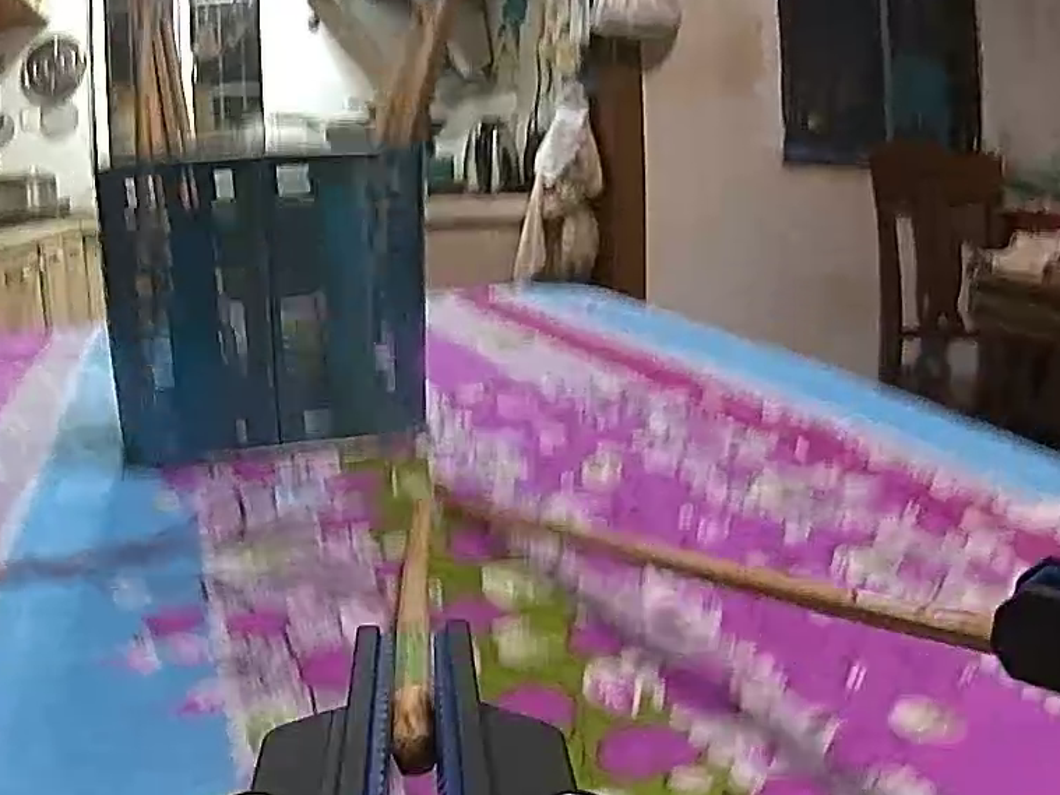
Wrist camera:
If the image were rotated a full 360 degrees, which side would the blue utensil holder at (266, 281) be on, right or left?
Answer: left
Where should a robot be, left or right of the blue utensil holder at (266, 281), to push it away from the side edge of the picture it's nearest?
Answer: left
